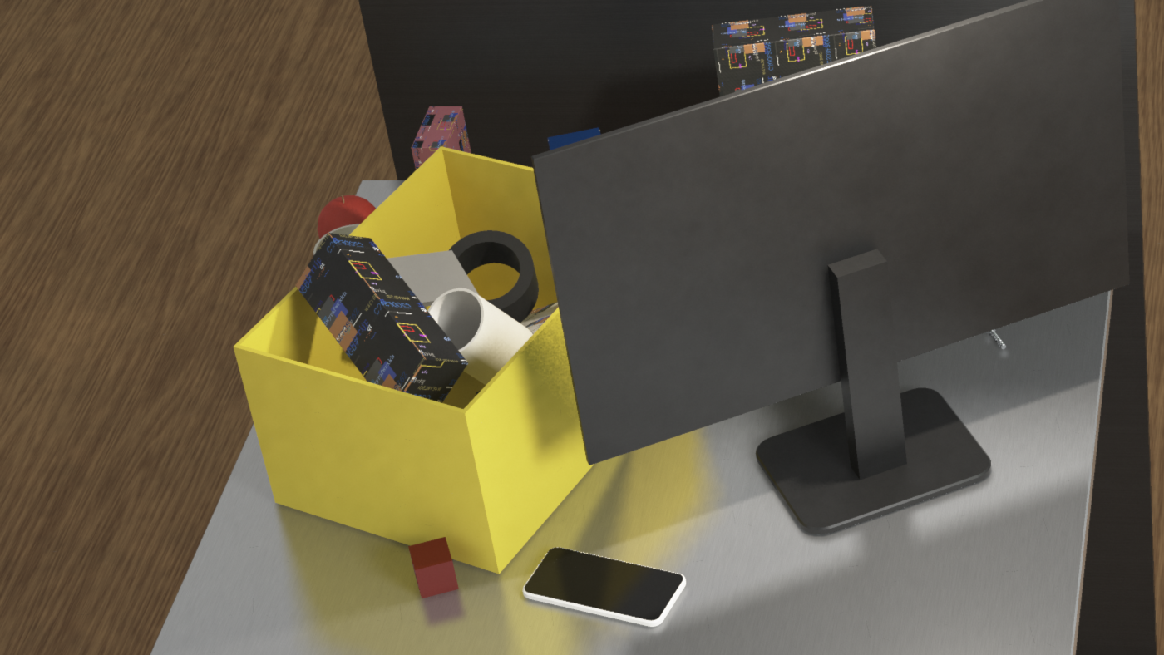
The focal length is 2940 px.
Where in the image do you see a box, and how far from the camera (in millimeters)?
[379, 318], 3082 millimeters

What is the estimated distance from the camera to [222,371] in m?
5.065

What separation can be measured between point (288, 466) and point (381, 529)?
0.125m

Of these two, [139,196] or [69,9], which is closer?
[139,196]

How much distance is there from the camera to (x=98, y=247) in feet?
17.795

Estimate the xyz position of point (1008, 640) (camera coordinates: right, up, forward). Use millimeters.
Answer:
(424, -312, 2930)

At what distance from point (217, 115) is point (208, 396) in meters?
0.897

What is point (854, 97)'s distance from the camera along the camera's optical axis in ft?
9.504

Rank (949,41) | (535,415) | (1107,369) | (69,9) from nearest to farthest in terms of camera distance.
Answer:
(949,41) → (535,415) → (1107,369) → (69,9)

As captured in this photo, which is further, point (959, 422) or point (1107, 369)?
point (1107, 369)

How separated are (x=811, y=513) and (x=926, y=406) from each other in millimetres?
207

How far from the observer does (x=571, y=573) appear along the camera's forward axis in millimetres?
3089

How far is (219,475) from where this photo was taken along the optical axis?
4836mm

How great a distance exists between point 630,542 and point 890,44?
24.22 inches

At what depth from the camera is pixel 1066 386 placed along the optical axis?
3231 millimetres

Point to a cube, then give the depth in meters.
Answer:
(433, 567), 3.083 meters

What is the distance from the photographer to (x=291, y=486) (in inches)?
127.07

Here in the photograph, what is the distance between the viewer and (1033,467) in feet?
10.275

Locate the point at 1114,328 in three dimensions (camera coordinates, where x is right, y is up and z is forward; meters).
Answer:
(0.697, -0.002, 3.851)
